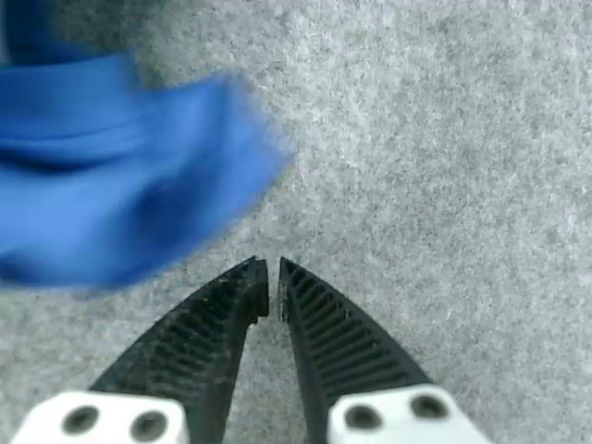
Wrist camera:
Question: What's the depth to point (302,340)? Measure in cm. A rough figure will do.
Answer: about 10 centimeters

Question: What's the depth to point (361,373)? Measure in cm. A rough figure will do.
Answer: about 9 centimeters

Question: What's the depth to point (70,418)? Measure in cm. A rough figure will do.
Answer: about 7 centimeters

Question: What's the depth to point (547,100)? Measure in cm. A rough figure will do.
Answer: about 16 centimeters

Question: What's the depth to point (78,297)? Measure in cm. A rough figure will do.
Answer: about 13 centimeters

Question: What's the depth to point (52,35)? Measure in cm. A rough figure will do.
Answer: about 13 centimeters

